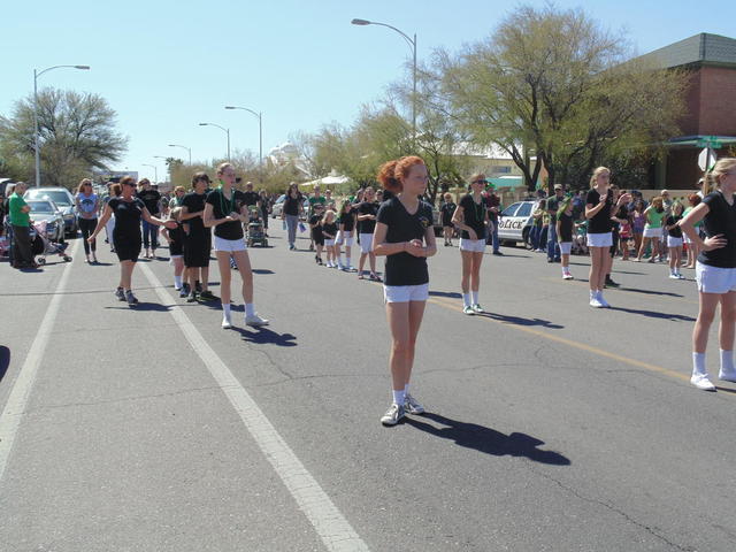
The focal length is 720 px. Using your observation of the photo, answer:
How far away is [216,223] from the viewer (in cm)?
857

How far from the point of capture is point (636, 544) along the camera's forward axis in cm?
345

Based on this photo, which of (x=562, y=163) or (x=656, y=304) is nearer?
(x=656, y=304)

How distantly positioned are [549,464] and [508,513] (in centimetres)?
78

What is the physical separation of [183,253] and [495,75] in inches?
916

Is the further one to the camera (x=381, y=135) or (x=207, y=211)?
(x=381, y=135)

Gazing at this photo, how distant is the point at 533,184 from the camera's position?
114ft

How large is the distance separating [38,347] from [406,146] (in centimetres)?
3771

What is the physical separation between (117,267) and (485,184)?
9.36m

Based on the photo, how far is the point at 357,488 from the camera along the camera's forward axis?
4105mm

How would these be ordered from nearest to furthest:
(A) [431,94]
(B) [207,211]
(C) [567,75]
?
1. (B) [207,211]
2. (C) [567,75]
3. (A) [431,94]

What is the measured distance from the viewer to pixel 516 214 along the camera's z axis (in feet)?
78.9

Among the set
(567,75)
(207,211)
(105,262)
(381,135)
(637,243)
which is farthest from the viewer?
(381,135)

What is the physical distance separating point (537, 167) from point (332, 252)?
784 inches

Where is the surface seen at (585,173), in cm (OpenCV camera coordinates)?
(985, -465, 3266)

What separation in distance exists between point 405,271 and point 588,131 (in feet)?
89.5

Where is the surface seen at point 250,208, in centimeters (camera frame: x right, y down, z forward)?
(-368, -210, 2258)

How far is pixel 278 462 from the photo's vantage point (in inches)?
176

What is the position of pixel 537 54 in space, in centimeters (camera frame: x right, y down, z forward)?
(704, -919, 3000)

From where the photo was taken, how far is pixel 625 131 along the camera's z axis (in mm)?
30578

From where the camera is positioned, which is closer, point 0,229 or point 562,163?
point 0,229

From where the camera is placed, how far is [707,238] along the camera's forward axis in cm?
610

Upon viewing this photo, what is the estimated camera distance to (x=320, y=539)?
11.6 ft
